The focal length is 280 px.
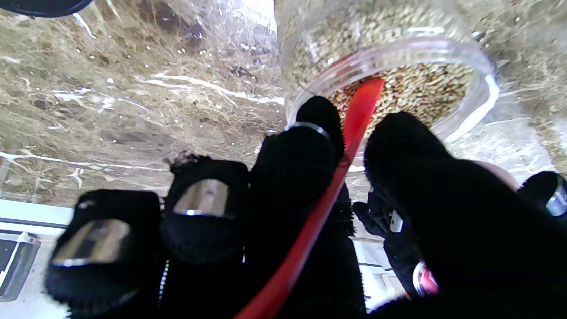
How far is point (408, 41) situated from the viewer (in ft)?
0.319

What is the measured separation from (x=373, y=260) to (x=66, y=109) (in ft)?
3.349

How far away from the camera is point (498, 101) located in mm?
263

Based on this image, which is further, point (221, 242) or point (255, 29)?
point (255, 29)

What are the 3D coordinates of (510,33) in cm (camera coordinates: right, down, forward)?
(15.3, -8.5, 19.6)

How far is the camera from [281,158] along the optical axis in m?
0.076

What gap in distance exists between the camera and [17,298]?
403 millimetres

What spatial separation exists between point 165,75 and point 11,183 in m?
0.321

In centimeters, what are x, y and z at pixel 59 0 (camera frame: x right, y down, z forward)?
(-11.3, -8.0, 13.1)

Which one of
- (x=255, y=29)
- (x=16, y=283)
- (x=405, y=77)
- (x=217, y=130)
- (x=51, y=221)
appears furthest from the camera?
(x=51, y=221)

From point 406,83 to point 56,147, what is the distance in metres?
0.326

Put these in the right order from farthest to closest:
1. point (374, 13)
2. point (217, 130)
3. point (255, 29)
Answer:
1. point (217, 130)
2. point (255, 29)
3. point (374, 13)

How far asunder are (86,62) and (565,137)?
48.7 cm

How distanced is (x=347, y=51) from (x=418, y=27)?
2.5 cm

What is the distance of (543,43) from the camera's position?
20.6 centimetres

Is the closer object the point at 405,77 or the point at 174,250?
the point at 174,250

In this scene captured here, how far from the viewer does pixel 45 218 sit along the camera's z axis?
47.2 cm

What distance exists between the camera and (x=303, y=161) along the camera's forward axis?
2.92 inches

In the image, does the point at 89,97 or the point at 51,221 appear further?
the point at 51,221

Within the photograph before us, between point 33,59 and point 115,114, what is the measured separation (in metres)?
0.069

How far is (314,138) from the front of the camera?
0.258 ft

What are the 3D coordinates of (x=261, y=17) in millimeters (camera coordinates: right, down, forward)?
(-13, -86, 168)

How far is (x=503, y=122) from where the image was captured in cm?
29.5
